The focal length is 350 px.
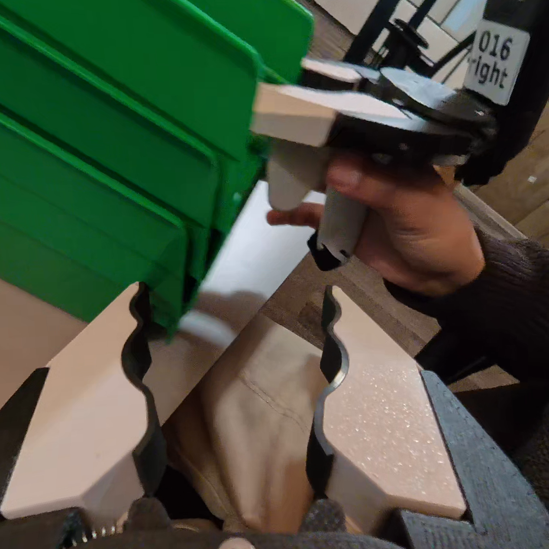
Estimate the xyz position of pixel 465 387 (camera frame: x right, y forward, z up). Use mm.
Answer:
(835, 1569, -512)

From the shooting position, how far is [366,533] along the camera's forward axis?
0.064 meters

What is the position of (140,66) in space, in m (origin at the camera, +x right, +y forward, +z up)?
(-0.035, 0.096, 0.053)

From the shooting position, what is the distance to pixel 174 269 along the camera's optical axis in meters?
0.141

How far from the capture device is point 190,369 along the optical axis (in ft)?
0.651

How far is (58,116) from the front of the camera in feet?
0.358

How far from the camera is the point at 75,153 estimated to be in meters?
0.116

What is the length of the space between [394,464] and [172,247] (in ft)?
0.337

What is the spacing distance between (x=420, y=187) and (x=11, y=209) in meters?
0.195

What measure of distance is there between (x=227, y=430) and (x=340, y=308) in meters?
0.217

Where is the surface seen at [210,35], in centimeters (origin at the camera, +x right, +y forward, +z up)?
(-1.6, 9.0, 5.5)

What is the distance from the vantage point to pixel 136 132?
10.9cm

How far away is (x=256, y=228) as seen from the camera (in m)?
0.329

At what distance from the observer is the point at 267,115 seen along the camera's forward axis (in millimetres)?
163

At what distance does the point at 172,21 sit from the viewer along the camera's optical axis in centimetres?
9.0
